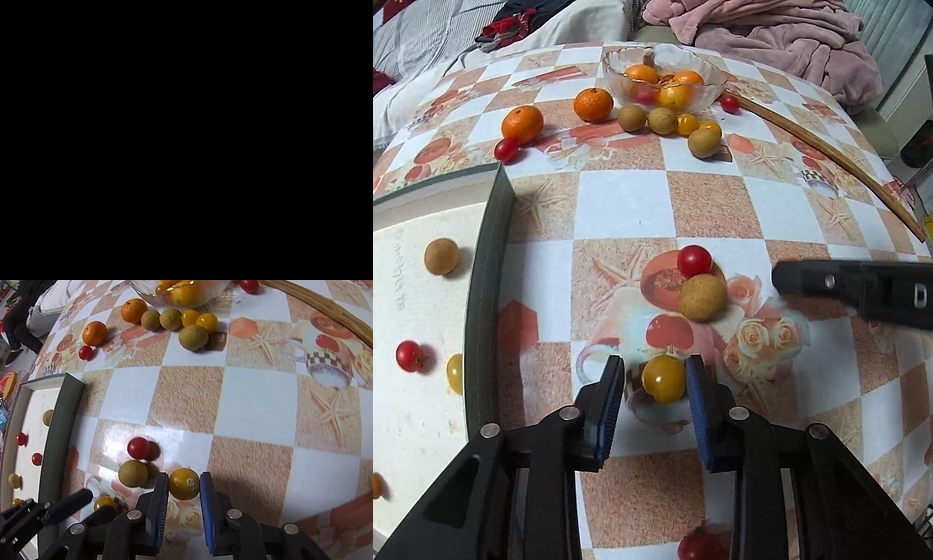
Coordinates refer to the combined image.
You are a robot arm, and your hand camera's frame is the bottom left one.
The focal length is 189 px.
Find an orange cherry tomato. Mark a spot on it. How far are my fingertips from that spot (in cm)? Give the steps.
Where the fingertips would meet: pixel (184, 483), depth ≈ 12.9 cm
Orange cherry tomato: pixel (183, 483), depth ≈ 11.7 cm
Forward = object depth - fingertip depth = 11.7 - 12.9 = -1.2 cm
Right of the fingertips ≈ 0.0 cm
Down from the fingertips ≈ -0.3 cm
Total distance = √(forward² + right² + down²) = √((-1.2)² + 0.0² + (-0.3)²) = 1.2 cm
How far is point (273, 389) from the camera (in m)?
0.142
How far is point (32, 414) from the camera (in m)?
0.270
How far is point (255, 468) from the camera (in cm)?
13.5
